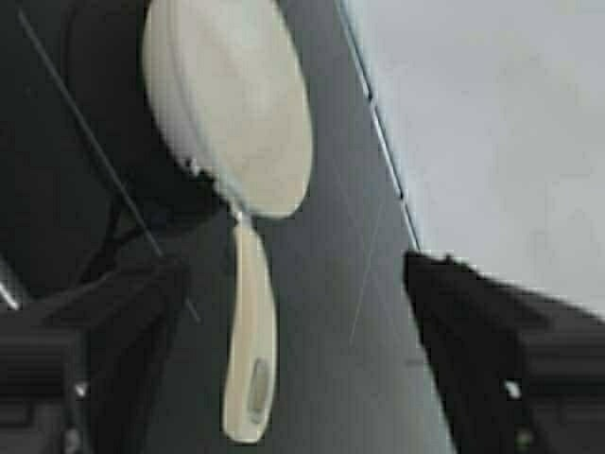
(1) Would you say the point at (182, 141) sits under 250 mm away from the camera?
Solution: No.
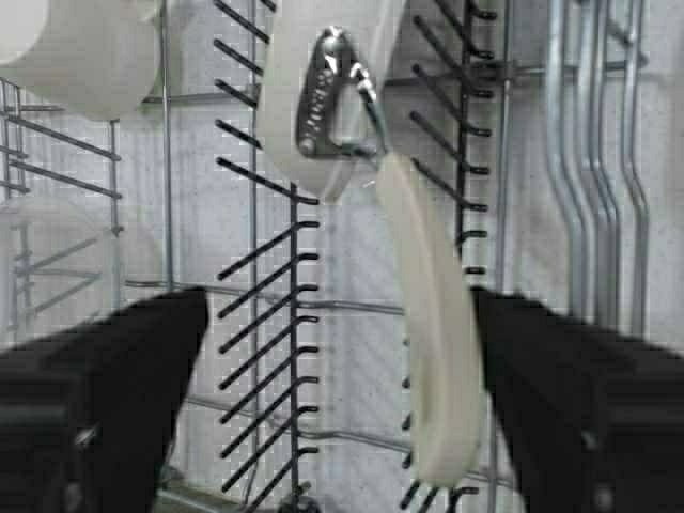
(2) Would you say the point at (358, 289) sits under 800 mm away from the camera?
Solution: Yes.
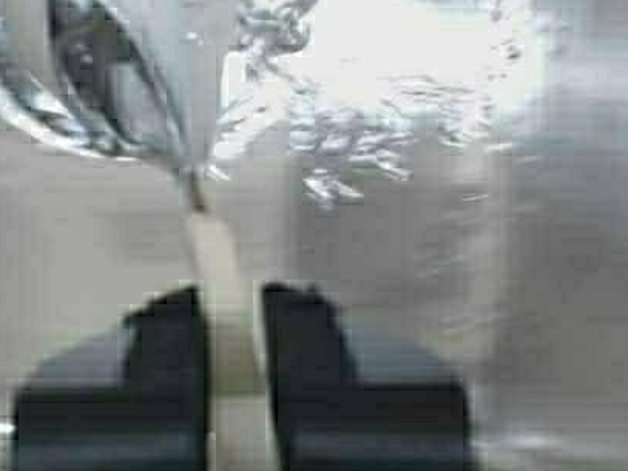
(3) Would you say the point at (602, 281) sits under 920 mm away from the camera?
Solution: Yes.
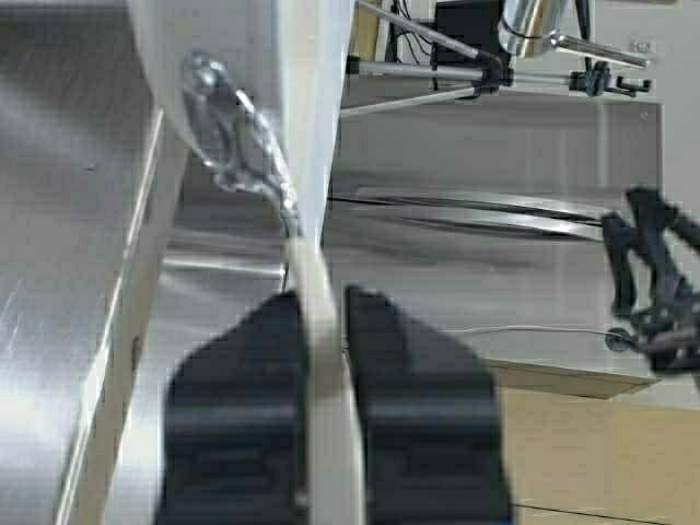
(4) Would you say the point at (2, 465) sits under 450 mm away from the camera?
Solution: Yes.
